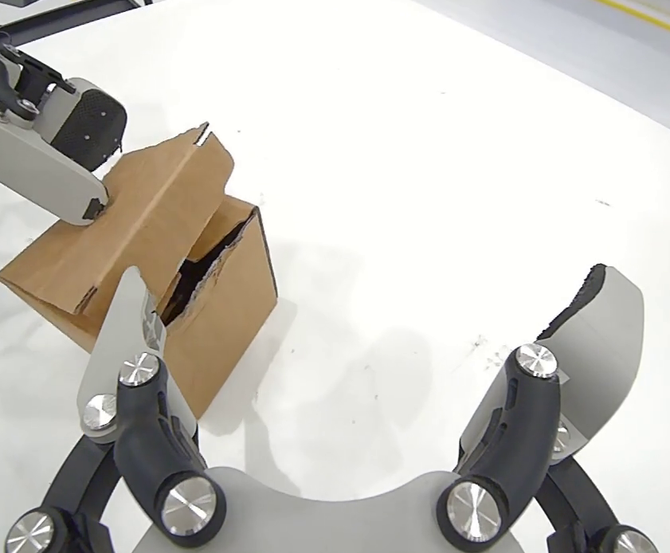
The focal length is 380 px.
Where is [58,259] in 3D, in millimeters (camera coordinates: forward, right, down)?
(151, -109, -6)

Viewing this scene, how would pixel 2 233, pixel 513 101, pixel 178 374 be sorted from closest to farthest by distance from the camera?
pixel 178 374 → pixel 2 233 → pixel 513 101

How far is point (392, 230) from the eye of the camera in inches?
10.67

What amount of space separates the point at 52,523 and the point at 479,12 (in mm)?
2438

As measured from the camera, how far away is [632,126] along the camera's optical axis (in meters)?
0.34

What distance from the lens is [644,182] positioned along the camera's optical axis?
295mm

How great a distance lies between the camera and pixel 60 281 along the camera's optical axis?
140 mm

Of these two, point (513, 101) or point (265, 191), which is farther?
point (513, 101)

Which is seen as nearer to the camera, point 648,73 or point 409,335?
point 409,335

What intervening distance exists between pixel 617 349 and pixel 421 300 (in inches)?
6.58

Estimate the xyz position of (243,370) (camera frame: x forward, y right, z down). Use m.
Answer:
(0.220, -0.054, 0.054)

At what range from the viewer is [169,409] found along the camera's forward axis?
86mm

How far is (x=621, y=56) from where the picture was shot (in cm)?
164.9

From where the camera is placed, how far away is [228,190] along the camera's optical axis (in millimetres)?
295

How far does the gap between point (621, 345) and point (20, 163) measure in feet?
0.65

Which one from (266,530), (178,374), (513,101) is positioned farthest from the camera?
(513,101)

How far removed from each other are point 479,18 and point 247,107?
2045mm

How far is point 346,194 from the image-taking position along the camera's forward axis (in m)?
0.29

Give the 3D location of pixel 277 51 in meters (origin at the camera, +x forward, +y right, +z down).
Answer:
(0.410, -0.069, -0.246)

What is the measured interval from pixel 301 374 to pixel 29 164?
0.512ft

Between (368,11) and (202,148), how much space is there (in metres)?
0.43

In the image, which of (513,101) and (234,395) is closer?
(234,395)

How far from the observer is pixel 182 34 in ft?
1.43
